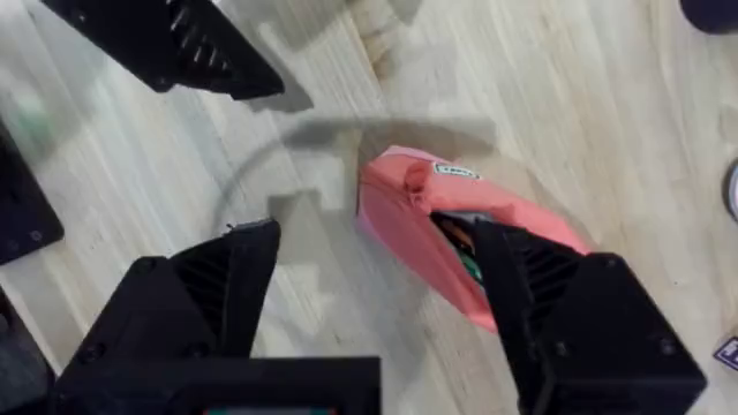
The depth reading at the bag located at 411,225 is 284 millimeters.
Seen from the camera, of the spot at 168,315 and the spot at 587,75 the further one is the spot at 587,75.
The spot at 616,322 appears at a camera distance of 116 millimeters.
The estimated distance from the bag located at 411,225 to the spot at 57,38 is 308 millimeters.
